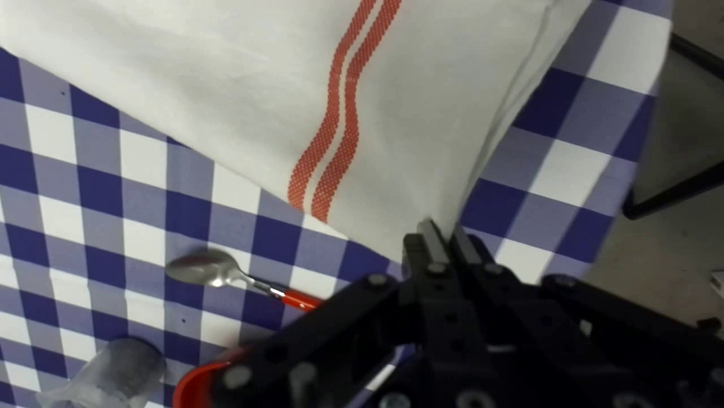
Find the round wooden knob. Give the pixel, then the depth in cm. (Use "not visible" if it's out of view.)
not visible

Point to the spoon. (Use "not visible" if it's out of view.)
(207, 267)

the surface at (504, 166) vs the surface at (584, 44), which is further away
the surface at (504, 166)

